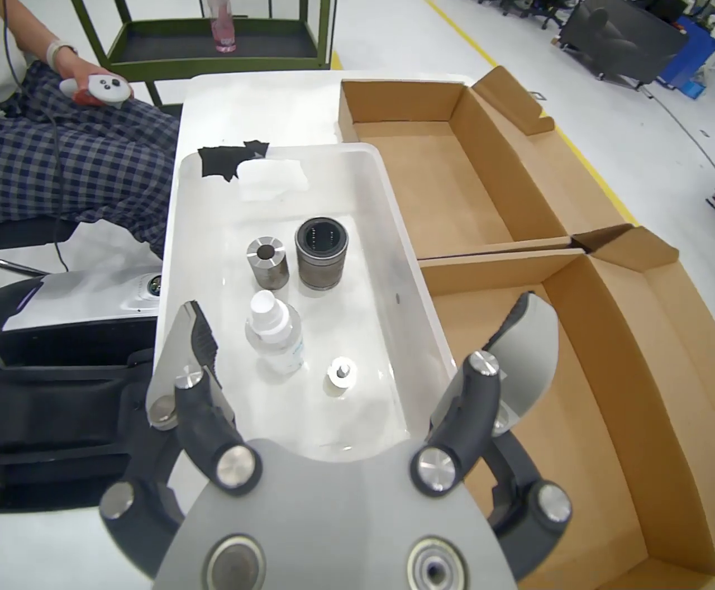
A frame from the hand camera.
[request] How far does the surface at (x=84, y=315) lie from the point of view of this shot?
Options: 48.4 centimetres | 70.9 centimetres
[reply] 48.4 centimetres
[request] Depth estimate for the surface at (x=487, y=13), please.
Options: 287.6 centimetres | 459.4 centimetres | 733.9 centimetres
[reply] 287.6 centimetres
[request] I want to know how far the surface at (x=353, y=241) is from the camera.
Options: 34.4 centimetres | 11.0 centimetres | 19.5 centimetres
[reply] 34.4 centimetres
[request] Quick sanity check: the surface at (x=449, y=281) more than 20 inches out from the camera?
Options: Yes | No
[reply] No
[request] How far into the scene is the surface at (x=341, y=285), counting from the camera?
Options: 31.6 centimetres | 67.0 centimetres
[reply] 31.6 centimetres
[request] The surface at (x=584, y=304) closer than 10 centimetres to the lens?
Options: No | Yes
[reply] No
